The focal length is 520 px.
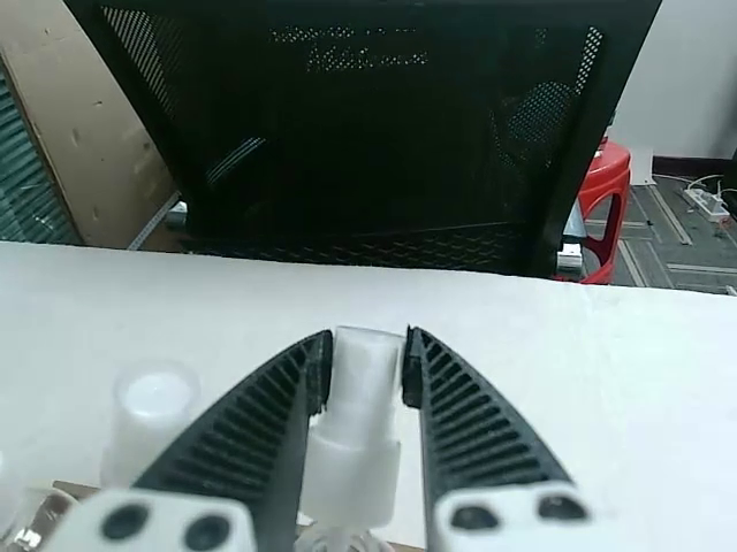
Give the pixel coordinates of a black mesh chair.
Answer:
[380, 127]

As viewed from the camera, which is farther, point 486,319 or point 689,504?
point 486,319

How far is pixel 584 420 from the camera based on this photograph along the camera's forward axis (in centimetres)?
29.7

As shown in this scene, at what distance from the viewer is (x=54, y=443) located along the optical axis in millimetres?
290

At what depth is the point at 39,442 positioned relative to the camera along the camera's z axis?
0.29 m

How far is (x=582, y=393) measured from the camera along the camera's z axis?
12.23 inches

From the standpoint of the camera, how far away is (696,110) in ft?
5.98

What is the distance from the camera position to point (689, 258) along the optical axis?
1600mm

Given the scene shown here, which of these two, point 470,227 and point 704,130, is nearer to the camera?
point 470,227

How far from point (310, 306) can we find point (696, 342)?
0.26m

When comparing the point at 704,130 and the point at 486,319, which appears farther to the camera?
the point at 704,130

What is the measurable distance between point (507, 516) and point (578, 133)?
1.489 ft

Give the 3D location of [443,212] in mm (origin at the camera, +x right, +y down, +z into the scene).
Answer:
(89, -64, 567)

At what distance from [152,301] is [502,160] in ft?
1.13

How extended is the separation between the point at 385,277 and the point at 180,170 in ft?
0.99

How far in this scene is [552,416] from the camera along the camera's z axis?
298mm

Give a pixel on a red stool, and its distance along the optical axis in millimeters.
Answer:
(607, 170), 1153 millimeters

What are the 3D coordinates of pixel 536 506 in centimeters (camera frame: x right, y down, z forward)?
(2.6, 3.5, 7.7)

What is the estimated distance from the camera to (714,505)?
10.11 inches
